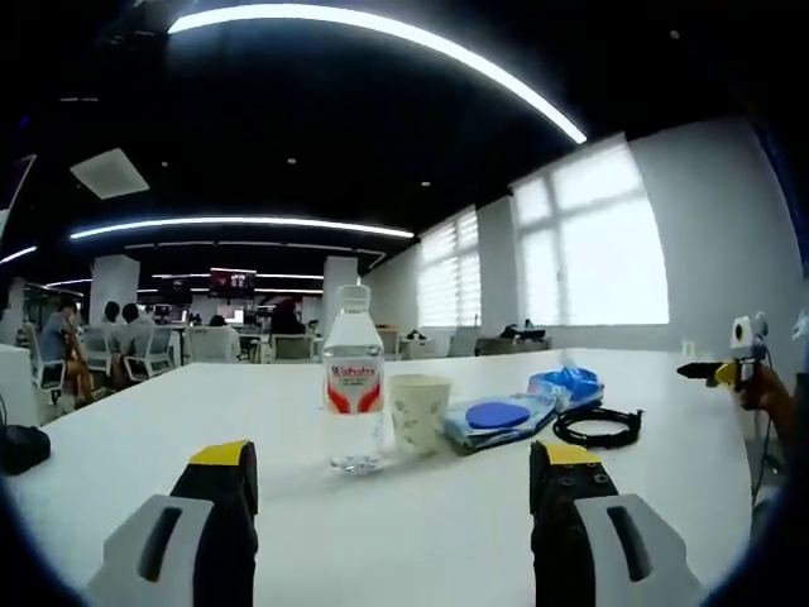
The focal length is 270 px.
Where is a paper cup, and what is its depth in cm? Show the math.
Location: (417, 397)
Endpoints: (392, 414), (444, 414)
Span in the image = 444 - 392 = 52 px
True span ~ 5.6 cm
Distance from the camera = focal length * true span / span in the image = 270 * 5.6 / 52 = 29.1 cm
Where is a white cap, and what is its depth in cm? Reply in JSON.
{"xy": [355, 296], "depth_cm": 24.8}
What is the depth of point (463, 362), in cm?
107.8
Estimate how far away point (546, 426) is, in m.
0.322
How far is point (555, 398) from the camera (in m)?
0.376
